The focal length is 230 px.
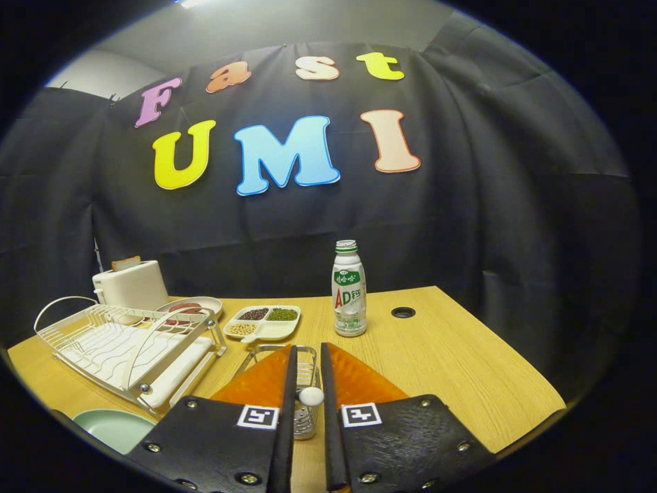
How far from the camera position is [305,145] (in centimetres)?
70.2

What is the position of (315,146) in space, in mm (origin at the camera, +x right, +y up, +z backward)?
(-38, 386, -702)

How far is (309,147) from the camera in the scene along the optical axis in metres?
0.703

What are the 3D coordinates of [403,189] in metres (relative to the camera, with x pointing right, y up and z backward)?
(0.250, 0.215, -0.710)

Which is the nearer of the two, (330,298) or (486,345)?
(486,345)

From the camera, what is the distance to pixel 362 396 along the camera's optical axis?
0.241 ft

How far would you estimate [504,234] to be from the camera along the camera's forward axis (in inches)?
22.35

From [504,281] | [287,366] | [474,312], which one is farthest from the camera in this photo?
[474,312]

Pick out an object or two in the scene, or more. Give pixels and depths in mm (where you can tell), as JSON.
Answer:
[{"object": "empty dish rack", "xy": [131, 349], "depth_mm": 263}, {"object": "wire basket", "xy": [305, 370]}, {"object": "toaster", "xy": [132, 284], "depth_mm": 425}, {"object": "wooden table", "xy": [452, 366], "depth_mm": 253}]

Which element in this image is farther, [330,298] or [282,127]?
[282,127]

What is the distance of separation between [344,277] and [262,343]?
0.212 m

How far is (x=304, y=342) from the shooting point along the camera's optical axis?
389 mm

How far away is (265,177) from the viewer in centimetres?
71.3

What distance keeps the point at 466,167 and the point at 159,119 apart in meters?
1.288

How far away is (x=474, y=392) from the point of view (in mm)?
182

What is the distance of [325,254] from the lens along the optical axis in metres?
0.735

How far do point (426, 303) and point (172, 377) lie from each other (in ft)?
1.816

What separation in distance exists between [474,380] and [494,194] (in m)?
0.652
